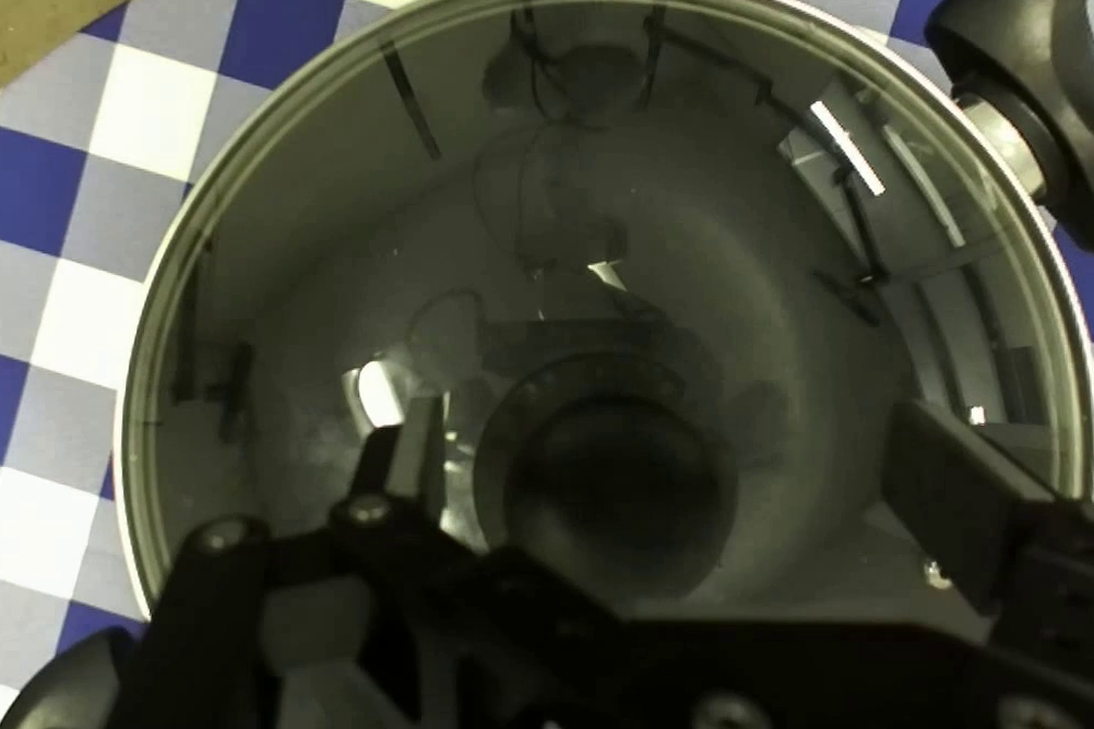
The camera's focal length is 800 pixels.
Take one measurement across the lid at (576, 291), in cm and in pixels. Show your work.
Physical size ≈ 23.7 cm
Edge pixels: (152, 276), (1074, 309)
Apparent size = √((1074 − 152)² + (309 − 276)²) = 923 px
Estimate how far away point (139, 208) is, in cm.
31.8
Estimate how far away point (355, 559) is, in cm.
10.8
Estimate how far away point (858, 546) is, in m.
0.283
